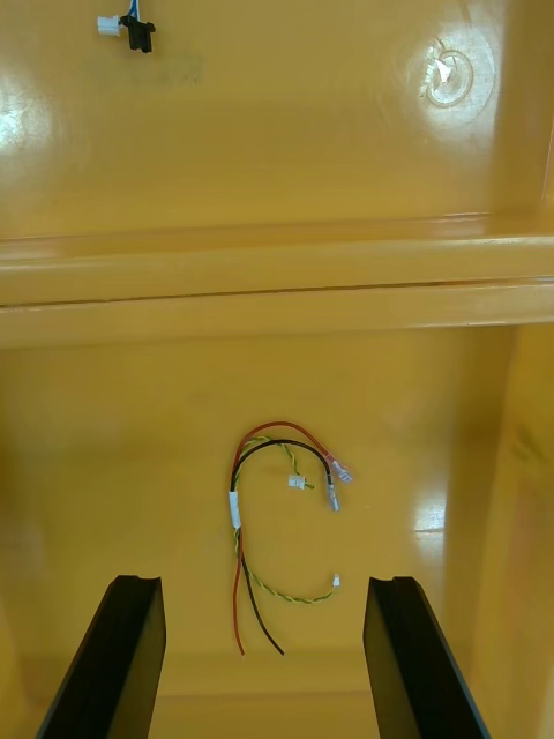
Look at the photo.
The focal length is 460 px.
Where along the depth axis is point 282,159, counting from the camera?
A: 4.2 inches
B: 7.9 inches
B
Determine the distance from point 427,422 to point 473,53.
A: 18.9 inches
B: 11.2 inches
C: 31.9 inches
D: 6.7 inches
D
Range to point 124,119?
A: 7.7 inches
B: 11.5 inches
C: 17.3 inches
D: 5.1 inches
A
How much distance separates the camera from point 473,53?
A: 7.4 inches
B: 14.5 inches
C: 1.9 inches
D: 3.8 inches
A
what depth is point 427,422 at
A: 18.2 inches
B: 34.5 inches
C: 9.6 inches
C
